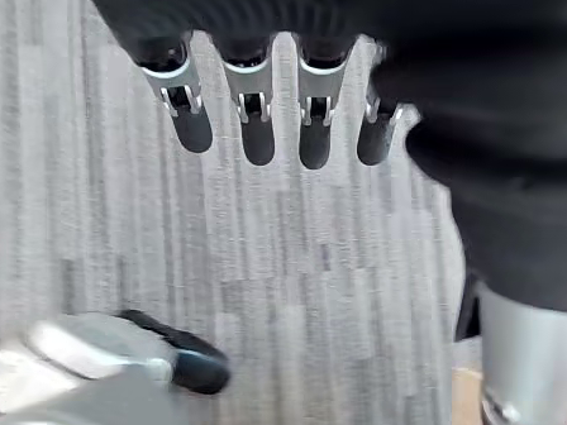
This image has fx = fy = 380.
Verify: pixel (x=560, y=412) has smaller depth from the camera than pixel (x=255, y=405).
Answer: yes
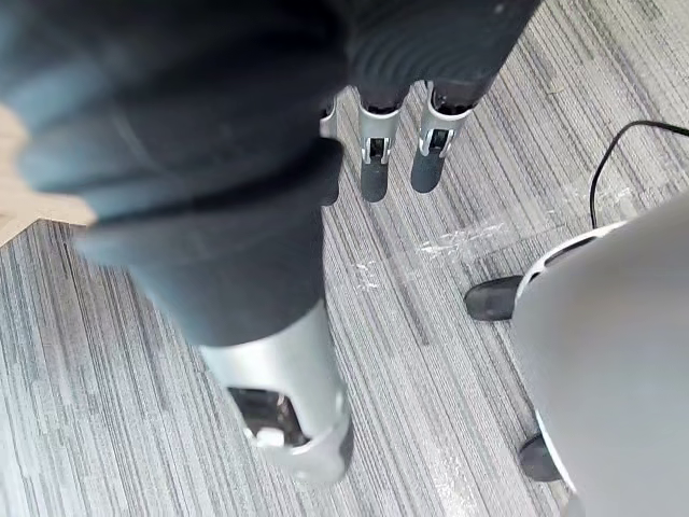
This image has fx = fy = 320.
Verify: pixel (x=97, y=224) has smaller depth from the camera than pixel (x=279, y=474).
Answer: yes
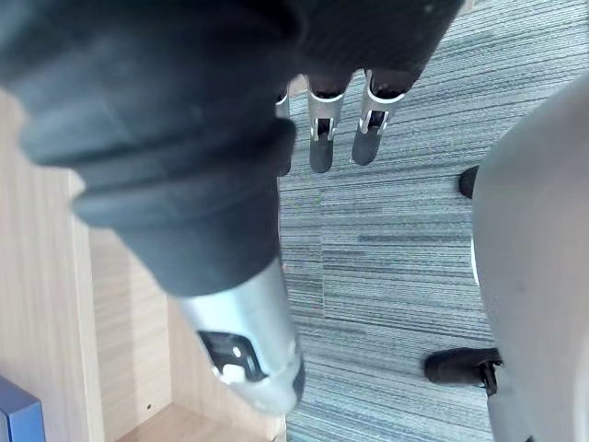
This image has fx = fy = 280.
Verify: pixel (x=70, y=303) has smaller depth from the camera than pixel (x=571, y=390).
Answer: no
